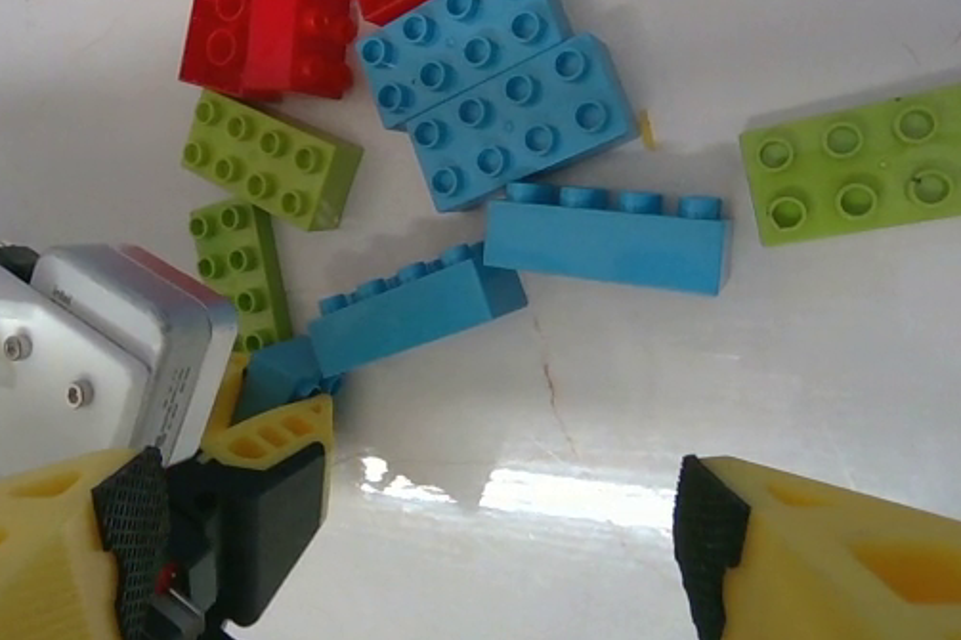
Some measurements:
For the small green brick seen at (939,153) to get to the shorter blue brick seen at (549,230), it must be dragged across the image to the left.
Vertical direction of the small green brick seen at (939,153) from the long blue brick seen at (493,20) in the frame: down
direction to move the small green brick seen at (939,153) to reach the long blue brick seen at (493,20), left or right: left
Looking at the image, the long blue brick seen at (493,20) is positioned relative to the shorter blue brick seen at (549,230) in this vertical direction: up.
